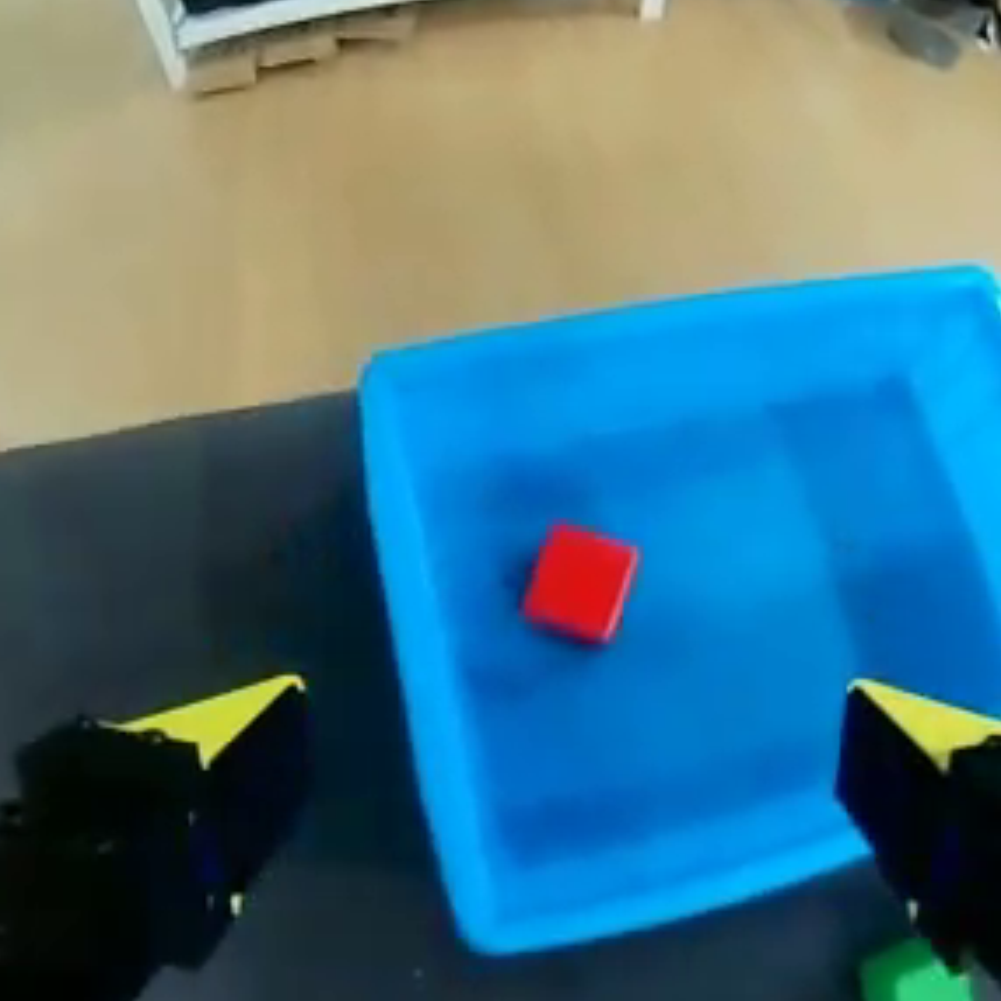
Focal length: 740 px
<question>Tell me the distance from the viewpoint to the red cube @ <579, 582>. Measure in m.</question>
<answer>0.221 meters</answer>
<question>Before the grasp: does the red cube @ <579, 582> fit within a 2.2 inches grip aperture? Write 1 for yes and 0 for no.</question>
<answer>1</answer>
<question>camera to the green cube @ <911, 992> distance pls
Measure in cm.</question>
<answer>16.8 centimeters</answer>
